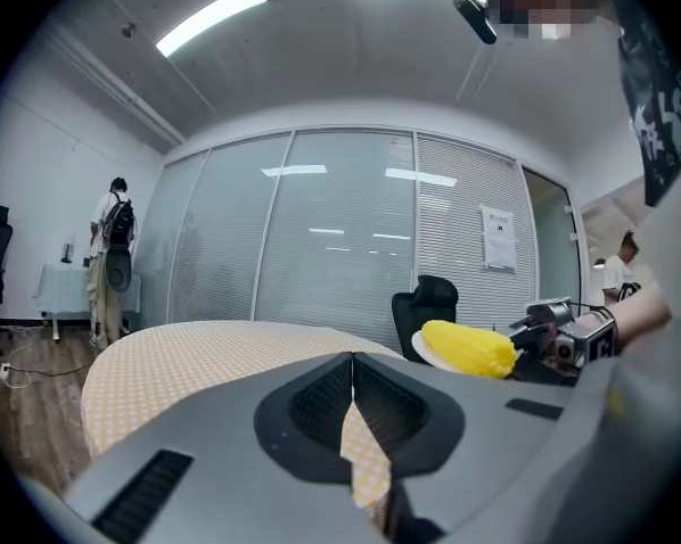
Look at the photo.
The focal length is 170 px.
how far away is the surface at column 281, row 238 from the camera in this shot
(Unit: centimeters) Number only. -> 120.5
Of the two, the surface at column 309, row 282 and the corn at column 467, row 347, which one is farther back? -> surface at column 309, row 282
What's farther from the viewpoint: the surface at column 338, row 343 or the surface at column 417, row 188? -> surface at column 417, row 188
Not the pixel distance, the real one: how far is the corn at column 467, row 347 from the surface at column 218, row 294 (centimeters)? Number only. -> 154.8
depth from camera for the surface at column 312, row 192
(Unit: centimeters) Number only. -> 122.2
Is the surface at column 259, row 200 more than 80 centimetres from where the picture was taken? -> yes
distance from the surface at column 309, row 282 to the surface at column 417, row 188 (centimeters)? Number only. -> 103.8
